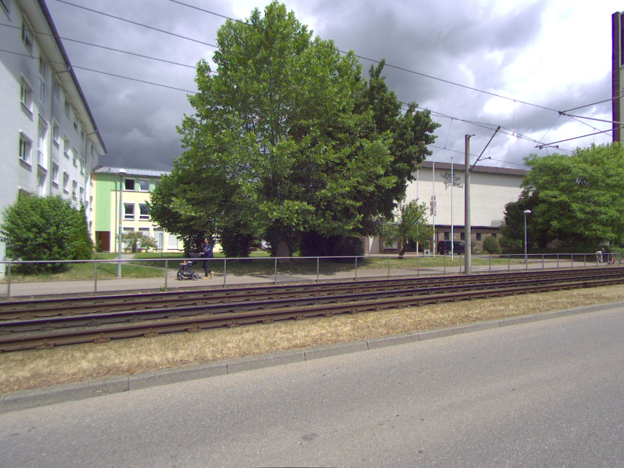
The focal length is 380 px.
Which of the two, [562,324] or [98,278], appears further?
[98,278]

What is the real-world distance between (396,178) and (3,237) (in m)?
17.8

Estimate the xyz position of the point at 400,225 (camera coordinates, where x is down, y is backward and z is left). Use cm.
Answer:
(-70, -3188, -722)

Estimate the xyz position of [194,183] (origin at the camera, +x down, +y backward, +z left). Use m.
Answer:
(-2.81, -21.97, 6.78)

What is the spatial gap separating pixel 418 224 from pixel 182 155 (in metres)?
22.1

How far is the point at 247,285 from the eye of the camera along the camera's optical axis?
1264 cm

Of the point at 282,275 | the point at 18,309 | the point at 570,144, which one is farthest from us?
the point at 570,144

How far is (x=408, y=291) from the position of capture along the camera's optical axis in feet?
40.5

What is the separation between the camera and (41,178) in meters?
22.6

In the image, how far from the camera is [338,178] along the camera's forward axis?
56.5ft

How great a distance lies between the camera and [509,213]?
43.9 metres

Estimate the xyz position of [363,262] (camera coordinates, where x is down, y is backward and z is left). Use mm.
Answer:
(1633, -22726, -3017)

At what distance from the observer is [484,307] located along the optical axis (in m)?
8.45

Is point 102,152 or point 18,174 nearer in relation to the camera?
point 18,174

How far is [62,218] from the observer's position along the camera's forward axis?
14057 mm

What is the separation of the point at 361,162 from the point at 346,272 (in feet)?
16.3

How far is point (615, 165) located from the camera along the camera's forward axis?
37583mm

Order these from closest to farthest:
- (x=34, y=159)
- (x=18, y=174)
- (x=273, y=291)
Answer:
(x=273, y=291), (x=18, y=174), (x=34, y=159)

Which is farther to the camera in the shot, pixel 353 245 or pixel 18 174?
pixel 353 245

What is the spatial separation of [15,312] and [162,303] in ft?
9.94

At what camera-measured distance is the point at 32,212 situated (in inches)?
542

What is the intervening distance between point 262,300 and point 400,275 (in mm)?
8679

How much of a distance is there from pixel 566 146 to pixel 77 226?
5225 centimetres
